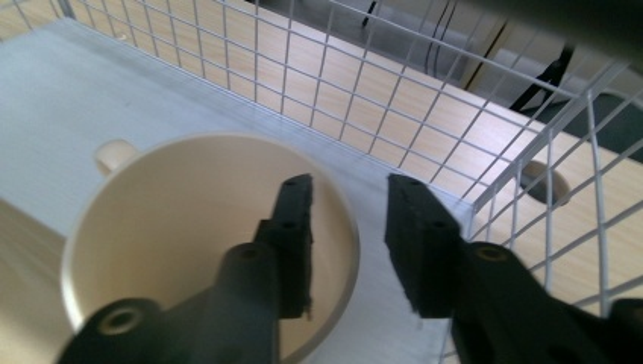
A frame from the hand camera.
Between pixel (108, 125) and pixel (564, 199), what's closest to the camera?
Pixel (564, 199).
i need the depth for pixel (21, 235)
191 mm.
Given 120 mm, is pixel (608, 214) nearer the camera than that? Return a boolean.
False
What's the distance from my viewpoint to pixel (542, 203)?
267 mm.
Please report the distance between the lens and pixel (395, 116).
299 mm.
